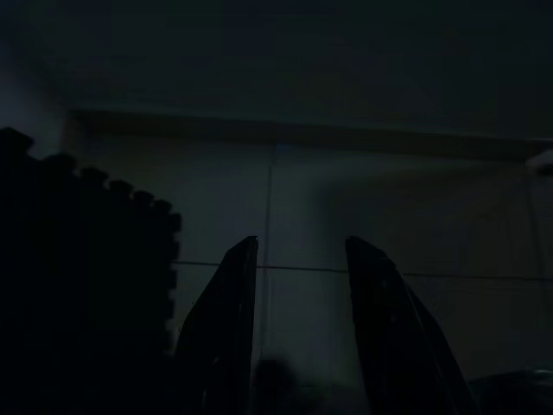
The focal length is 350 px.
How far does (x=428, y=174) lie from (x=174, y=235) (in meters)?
0.58

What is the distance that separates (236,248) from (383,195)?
72.8cm

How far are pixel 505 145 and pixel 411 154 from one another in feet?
0.70

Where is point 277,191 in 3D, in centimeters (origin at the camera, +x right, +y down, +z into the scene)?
(0.3, -3.5, 72.6)

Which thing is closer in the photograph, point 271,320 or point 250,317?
point 250,317

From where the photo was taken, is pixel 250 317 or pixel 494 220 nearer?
pixel 250 317

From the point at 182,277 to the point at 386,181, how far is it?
48.9cm

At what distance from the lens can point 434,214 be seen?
0.78m

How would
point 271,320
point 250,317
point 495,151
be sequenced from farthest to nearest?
point 495,151 → point 271,320 → point 250,317

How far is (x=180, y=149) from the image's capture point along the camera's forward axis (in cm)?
74.6

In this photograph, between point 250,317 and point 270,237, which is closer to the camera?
point 250,317

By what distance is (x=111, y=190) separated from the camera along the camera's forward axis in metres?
0.48

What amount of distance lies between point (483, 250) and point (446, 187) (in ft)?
0.54

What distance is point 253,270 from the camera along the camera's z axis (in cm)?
9.0

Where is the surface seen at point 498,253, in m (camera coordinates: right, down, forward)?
(0.507, 0.104, 0.776)

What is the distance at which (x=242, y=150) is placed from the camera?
0.75 m

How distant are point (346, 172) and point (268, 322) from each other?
1.193ft

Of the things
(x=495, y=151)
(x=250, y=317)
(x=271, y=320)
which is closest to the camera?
(x=250, y=317)

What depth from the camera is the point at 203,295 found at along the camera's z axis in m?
0.08

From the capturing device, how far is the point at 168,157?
736mm

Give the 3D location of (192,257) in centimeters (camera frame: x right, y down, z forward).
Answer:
(-15.8, 9.2, 65.0)

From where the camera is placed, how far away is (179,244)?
25.70 inches

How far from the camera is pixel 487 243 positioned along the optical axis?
77.9cm
